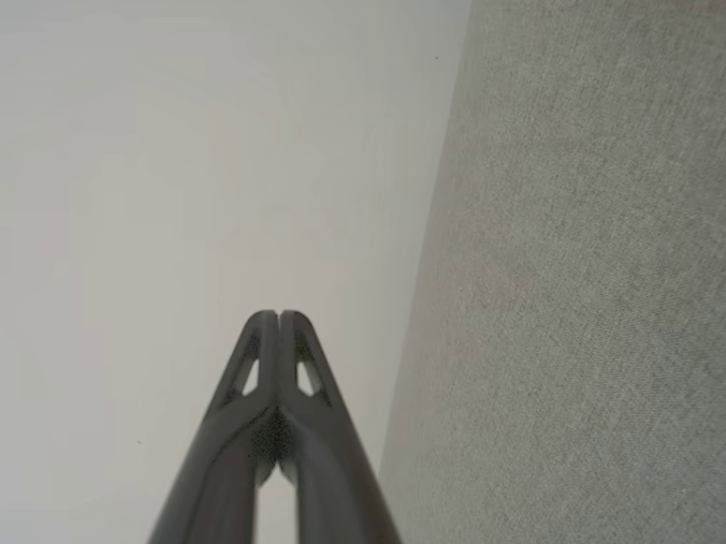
* **the surface at (307, 262) depth:** 61.7 cm
* **measured depth of the surface at (263, 93):** 53.7 cm
* **straight-line distance the surface at (410, 102) to the surface at (263, 93):** 15.8 cm
* **depth of the surface at (406, 252):** 65.7 cm
